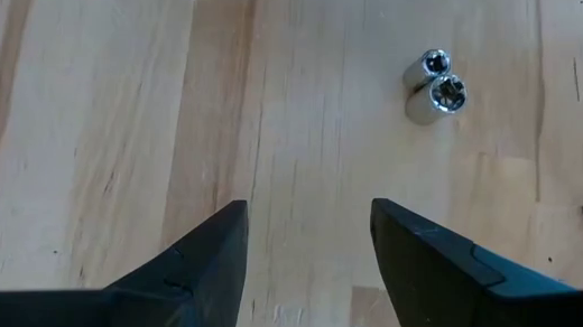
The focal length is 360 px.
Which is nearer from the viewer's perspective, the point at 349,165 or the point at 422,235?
the point at 422,235

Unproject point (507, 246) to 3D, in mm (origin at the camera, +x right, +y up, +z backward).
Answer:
(102, -39, -175)

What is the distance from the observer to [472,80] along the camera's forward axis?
0.184 metres

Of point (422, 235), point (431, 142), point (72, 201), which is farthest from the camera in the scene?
point (431, 142)

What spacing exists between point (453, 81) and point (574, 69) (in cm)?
8.6

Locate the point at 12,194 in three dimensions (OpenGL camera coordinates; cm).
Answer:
(-12.4, -1.4, -15.5)

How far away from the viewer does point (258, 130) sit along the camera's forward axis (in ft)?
0.557

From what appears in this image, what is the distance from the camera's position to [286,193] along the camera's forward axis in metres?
0.168

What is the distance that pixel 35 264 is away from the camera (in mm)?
153

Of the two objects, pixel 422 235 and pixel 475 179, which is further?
pixel 475 179

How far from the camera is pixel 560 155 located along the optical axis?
18.4cm

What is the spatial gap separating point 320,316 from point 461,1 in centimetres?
17.2

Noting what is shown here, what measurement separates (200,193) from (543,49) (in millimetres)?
188

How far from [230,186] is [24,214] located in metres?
0.091

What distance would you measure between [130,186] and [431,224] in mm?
129

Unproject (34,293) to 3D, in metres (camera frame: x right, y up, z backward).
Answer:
(-0.026, -0.013, -0.035)

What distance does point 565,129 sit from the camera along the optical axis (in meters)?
0.186

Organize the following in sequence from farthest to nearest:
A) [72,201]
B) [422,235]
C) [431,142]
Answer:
[431,142] > [72,201] > [422,235]

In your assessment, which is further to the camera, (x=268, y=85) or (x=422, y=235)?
(x=268, y=85)

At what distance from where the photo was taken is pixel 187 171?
6.46 inches

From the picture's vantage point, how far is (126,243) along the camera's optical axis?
6.21 inches

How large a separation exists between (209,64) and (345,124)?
0.072 metres

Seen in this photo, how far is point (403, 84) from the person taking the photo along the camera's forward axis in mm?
180
